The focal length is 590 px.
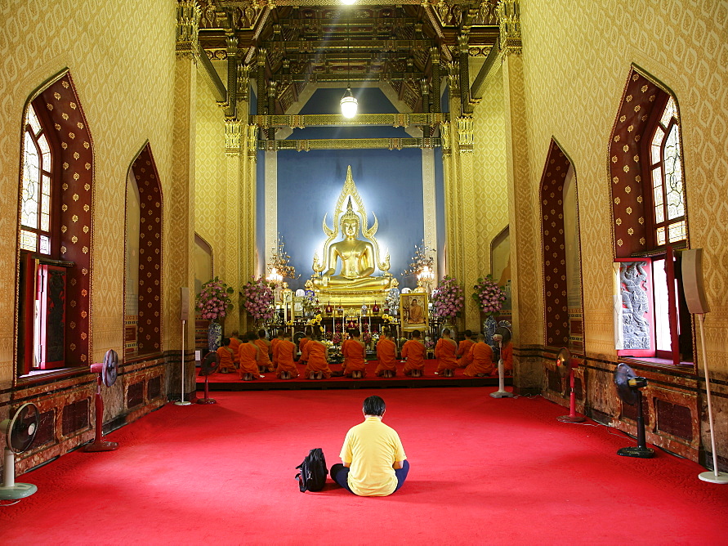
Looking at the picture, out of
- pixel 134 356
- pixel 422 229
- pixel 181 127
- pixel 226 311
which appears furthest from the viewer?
pixel 422 229

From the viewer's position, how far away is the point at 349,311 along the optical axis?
17027 mm

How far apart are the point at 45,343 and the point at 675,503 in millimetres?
5622

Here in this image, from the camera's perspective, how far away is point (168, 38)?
8969mm

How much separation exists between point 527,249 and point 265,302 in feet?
23.5

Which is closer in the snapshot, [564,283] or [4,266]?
[4,266]

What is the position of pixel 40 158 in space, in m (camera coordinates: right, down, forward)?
(-3.32, -1.17, 6.00)

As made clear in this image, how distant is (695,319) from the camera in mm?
4920

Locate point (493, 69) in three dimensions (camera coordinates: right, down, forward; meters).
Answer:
(2.94, -4.64, 13.45)

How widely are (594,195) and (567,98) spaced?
4.77 feet

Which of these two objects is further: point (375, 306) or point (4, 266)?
point (375, 306)

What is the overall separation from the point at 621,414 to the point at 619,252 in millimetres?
1716

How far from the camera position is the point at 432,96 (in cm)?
1648

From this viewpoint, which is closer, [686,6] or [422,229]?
[686,6]

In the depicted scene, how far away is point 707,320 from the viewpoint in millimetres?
4803

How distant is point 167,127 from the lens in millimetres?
8821

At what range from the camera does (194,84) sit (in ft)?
30.9

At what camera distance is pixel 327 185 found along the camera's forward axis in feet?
62.9

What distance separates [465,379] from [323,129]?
11690 millimetres

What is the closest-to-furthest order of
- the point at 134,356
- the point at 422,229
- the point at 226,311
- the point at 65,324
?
the point at 65,324, the point at 134,356, the point at 226,311, the point at 422,229

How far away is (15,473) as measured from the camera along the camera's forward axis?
15.0 ft

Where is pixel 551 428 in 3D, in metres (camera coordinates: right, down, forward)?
(2.10, 1.74, 6.63)

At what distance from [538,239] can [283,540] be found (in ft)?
21.4
